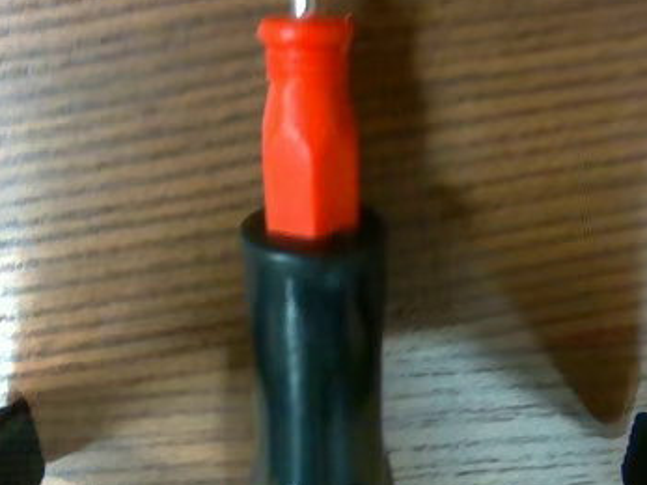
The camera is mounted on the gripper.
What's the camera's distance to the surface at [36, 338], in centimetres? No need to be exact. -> 9 centimetres
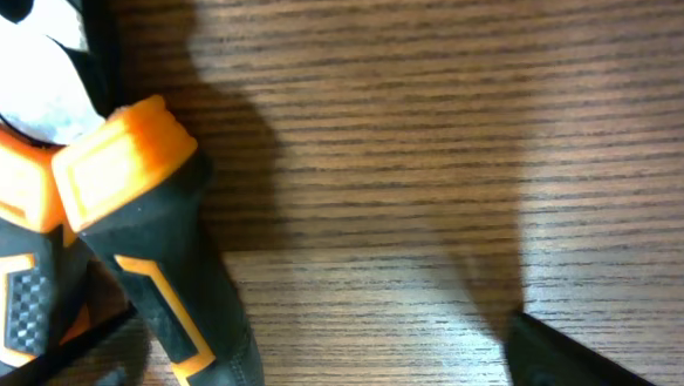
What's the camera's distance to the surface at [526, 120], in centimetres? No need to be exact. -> 7 centimetres
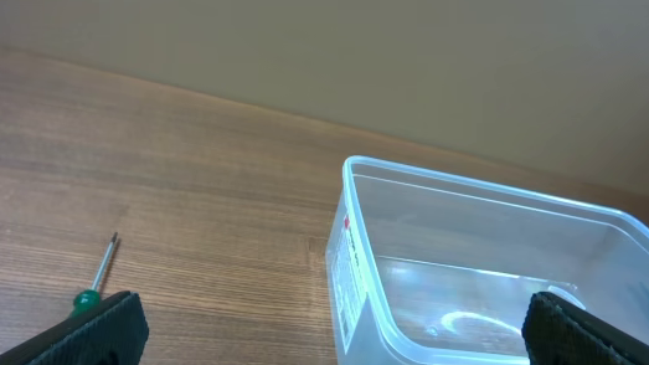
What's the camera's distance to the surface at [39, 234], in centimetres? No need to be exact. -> 30 centimetres
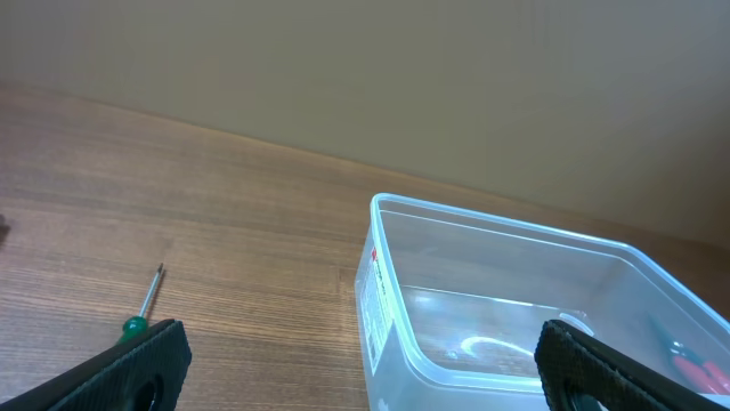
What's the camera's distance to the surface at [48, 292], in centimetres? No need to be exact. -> 26 centimetres
